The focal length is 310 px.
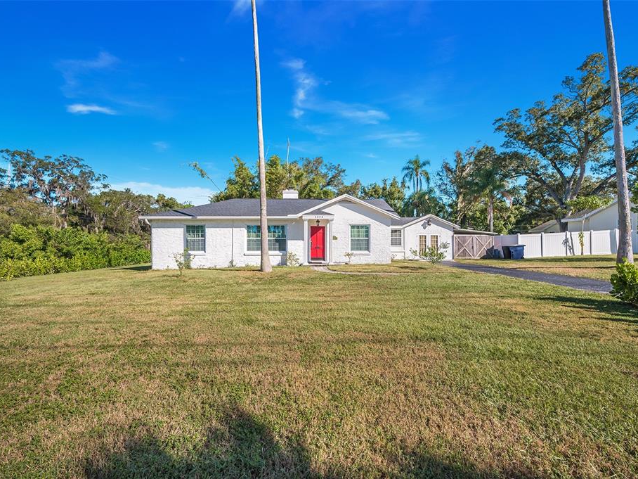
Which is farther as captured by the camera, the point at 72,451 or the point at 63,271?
the point at 63,271

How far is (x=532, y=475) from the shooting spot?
1.97m

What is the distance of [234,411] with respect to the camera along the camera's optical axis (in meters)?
2.66

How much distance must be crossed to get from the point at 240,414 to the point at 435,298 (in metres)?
5.80

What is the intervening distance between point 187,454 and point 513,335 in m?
4.48

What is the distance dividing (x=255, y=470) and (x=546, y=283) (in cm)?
1052

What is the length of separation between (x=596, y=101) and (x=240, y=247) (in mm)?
33700

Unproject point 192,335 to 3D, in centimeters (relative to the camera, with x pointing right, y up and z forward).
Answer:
(-193, -147, 472)

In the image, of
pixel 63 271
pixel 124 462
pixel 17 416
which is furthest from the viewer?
pixel 63 271

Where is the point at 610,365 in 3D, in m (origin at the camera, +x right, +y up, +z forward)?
(3.25, -1.41, 3.45)

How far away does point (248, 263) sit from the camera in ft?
53.1

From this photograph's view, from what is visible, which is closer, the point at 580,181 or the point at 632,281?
the point at 632,281

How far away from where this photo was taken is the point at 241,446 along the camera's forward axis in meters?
2.24

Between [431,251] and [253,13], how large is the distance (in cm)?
1286

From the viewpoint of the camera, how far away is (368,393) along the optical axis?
2.93 meters

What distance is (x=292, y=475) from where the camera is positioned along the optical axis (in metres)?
1.98

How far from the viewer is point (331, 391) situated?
2.98 meters

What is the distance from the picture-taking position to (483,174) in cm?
3061

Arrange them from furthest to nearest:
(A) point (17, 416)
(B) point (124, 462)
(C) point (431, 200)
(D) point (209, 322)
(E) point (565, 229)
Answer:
(C) point (431, 200)
(E) point (565, 229)
(D) point (209, 322)
(A) point (17, 416)
(B) point (124, 462)

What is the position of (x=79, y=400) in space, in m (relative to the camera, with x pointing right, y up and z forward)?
(-2.25, -1.51, 2.91)

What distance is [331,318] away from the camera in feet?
18.4

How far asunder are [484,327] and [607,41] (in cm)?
1477
